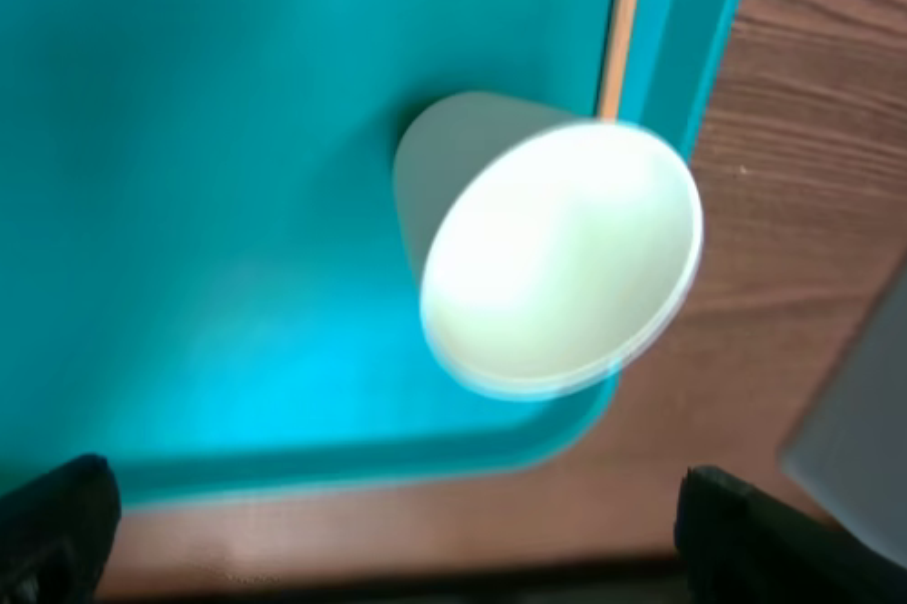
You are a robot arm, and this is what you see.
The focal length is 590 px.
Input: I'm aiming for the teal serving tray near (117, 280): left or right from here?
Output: Left.
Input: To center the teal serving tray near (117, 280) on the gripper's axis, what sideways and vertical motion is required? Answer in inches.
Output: 4.1 in left and 0.9 in down.
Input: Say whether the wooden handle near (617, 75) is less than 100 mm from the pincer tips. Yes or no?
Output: No.
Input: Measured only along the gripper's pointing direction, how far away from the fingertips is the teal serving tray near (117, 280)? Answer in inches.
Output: ~4.9 in.
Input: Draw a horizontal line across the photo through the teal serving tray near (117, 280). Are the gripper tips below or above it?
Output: Below.
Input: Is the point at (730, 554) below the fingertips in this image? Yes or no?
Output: Yes.
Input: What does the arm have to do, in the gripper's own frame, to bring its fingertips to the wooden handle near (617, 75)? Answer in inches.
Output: 3.1 in right, 1.8 in up and 6.1 in forward.
